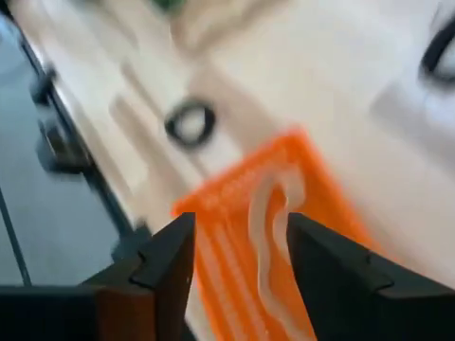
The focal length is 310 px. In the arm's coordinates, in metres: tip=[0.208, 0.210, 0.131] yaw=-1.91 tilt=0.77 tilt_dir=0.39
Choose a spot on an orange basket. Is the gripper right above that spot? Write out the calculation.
Orange basket: at (241, 318)
Spot straight below the gripper: (333, 226)
Gap right in the picture ≈ -0.059 m
Gap up in the picture ≈ -0.064 m
Picture right, in the arm's axes = (cos(yaw), sin(yaw)) = (cos(-1.91), sin(-1.91)) = (-0.333, -0.943)
Picture up, in the arm's axes = (-sin(yaw), cos(yaw)) = (0.943, -0.333)
Move = gap right * picture right + gap up * picture up = -0.059 * (-0.333, -0.943) + (-0.064) * (0.943, -0.333) = (-0.041, 0.077) m
Goal = tip + move = (0.208, 0.210) + (-0.041, 0.077) = (0.167, 0.287) m
Distance to move = sqrt((-0.041)^2 + 0.077^2) = 0.087 m
Lined up (within 0.02 m)? 0.087 >= 0.02, so no
